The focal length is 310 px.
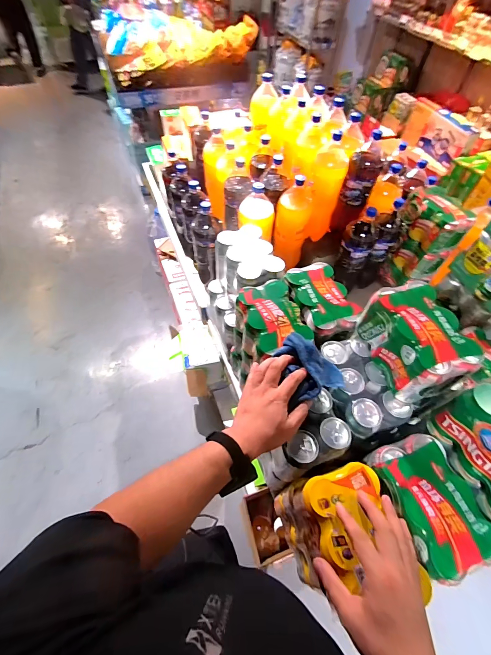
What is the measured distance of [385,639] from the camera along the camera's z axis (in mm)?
350

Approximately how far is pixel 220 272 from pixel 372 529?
2.263 ft

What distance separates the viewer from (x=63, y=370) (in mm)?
2060

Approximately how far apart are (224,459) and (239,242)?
0.572 meters

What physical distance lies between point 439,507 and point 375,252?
2.666 feet

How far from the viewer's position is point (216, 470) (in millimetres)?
447

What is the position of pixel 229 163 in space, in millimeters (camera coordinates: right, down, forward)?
(-56, -569, 1076)

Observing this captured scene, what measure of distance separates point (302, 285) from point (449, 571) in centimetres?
55.8

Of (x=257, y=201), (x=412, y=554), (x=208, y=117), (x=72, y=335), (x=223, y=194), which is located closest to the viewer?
(x=412, y=554)

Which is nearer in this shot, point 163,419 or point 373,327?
point 373,327

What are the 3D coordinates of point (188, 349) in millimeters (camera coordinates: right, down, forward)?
(-294, 113, 1602)

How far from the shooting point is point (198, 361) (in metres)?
1.554

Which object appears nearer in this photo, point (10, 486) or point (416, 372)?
point (416, 372)

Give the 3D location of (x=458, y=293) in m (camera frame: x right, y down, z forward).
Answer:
(0.742, -0.118, 1.079)

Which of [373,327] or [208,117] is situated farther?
[208,117]

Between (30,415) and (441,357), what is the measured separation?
2.034 meters

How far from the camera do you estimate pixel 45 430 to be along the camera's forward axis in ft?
5.675

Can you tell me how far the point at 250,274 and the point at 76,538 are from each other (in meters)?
0.599

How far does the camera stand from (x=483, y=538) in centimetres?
46.8

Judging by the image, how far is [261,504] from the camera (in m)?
1.176

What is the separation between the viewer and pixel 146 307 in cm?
251.1

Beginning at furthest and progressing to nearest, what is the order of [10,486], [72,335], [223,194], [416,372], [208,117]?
[72,335], [10,486], [208,117], [223,194], [416,372]

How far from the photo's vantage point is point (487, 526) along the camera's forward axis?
0.474 m
